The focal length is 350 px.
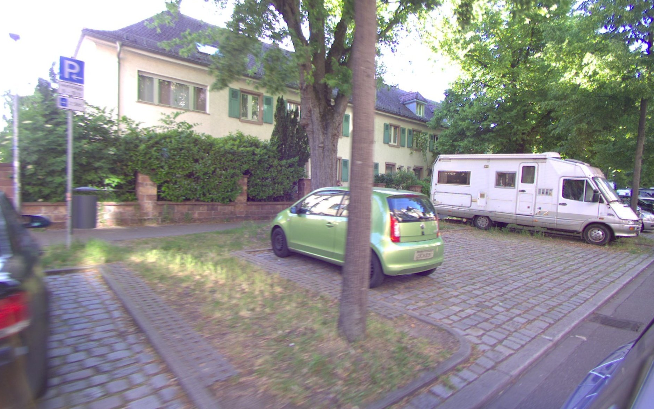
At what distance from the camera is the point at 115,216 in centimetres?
1009

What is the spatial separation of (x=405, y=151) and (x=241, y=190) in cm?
1635

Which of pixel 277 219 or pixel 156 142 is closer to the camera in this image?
pixel 277 219

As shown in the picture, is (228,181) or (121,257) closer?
(121,257)

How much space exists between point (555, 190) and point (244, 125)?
1336cm

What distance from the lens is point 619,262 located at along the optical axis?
821 centimetres

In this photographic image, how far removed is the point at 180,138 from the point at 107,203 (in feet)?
9.87

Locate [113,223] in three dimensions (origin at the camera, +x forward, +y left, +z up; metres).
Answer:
(9.99, 6.22, -0.52)

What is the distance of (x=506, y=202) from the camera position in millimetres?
13042

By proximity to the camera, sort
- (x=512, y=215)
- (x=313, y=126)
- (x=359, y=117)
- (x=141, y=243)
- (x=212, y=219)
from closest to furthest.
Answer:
(x=359, y=117)
(x=141, y=243)
(x=313, y=126)
(x=212, y=219)
(x=512, y=215)

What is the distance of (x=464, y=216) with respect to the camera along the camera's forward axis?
1438 cm

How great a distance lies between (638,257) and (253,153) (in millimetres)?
12210

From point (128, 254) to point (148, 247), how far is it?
477 millimetres

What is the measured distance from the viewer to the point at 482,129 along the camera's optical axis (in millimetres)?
20627

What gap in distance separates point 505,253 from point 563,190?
5088mm

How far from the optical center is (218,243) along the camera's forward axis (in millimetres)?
7585

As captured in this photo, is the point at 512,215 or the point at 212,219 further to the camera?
the point at 512,215

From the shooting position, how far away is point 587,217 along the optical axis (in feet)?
37.1

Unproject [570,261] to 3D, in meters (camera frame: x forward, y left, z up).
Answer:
(7.94, -5.50, -1.24)

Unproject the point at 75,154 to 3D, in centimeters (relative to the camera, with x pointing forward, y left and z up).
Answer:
(905, 664, 128)

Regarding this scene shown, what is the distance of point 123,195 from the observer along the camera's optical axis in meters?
10.4

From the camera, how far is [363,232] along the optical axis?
17.4 ft

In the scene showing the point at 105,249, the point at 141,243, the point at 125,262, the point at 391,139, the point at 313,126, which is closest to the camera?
the point at 125,262
